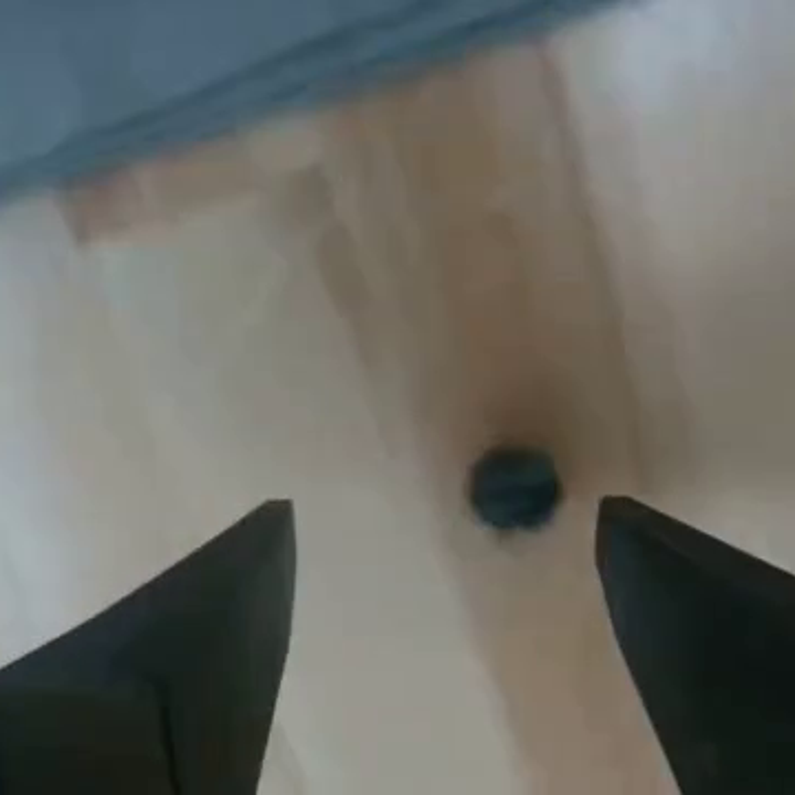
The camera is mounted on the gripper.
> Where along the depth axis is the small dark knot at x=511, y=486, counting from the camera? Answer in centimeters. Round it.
~12 cm
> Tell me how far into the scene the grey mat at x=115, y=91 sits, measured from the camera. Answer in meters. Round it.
~0.10 m
